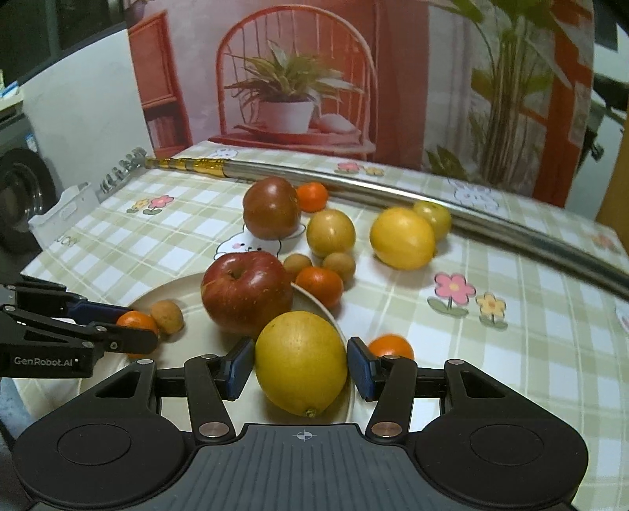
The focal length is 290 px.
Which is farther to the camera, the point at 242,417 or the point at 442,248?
the point at 442,248

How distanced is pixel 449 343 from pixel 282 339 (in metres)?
0.145

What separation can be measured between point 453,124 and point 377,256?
1.543ft

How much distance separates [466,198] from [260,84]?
0.547 m

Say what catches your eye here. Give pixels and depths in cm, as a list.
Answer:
- big yellow citrus (300, 373): 12.5 cm
- polished metal pole (393, 193): 32.5 cm

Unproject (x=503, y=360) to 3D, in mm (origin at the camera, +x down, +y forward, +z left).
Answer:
(67, 185, -158)

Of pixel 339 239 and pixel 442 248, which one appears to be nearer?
pixel 339 239

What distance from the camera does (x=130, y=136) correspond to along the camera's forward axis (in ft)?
3.680

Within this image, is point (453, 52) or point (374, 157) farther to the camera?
point (374, 157)

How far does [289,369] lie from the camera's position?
126 mm

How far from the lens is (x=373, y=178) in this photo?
416 millimetres

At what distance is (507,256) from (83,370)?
1.254ft

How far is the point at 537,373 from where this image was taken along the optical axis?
169 millimetres

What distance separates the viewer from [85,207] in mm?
974

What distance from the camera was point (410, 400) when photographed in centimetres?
6.8

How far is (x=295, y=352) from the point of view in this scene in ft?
0.421

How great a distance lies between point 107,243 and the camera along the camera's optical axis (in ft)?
1.134

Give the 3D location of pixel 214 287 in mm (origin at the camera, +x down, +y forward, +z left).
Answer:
(9, 189, 58)
